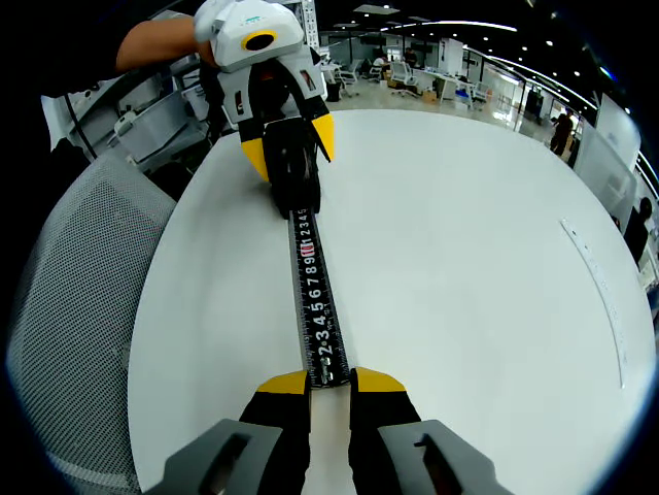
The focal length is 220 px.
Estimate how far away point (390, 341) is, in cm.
13.2
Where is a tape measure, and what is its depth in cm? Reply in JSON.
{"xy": [327, 368], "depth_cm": 11.3}
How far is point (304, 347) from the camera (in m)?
0.14
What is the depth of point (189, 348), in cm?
13.7
